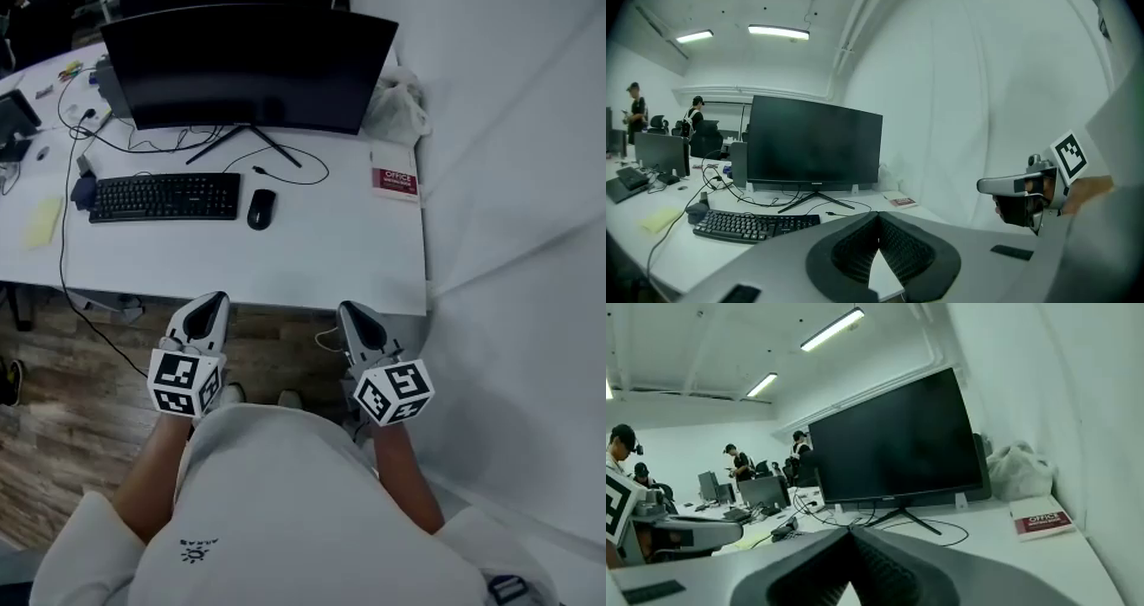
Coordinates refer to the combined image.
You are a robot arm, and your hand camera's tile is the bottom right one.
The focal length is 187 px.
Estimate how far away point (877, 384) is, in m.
3.320
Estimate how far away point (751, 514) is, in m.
1.098
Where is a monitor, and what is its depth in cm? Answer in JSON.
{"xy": [899, 439], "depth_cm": 58.6}
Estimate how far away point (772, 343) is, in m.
3.119
